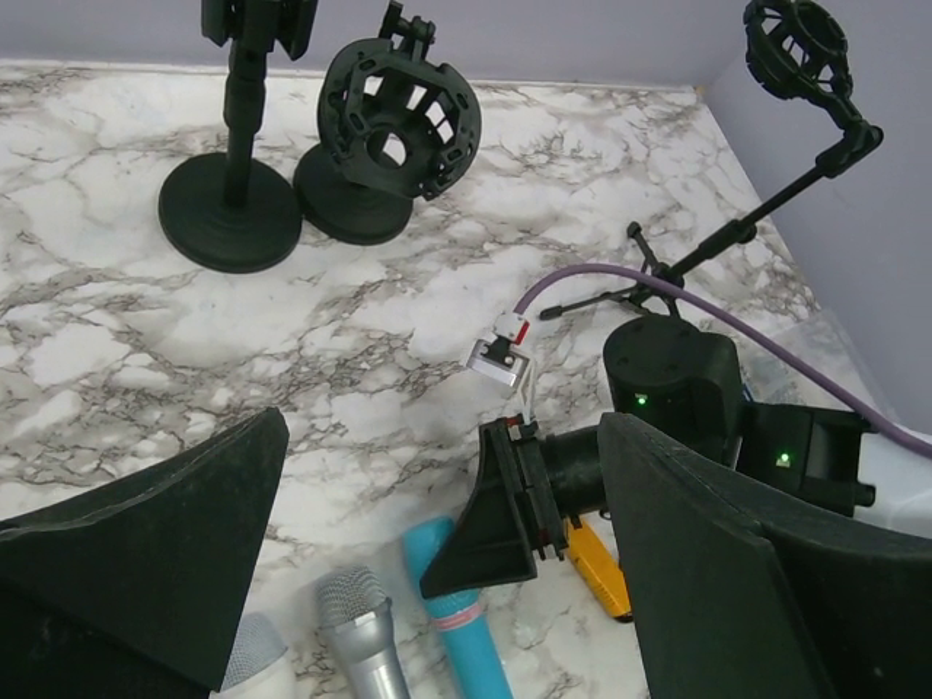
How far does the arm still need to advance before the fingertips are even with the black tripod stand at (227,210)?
11.7 inches.
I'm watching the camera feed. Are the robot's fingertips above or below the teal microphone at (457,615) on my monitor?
Above.
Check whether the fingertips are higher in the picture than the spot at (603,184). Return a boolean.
False.
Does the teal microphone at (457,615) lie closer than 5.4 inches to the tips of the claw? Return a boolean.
False
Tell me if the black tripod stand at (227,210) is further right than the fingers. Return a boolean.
False
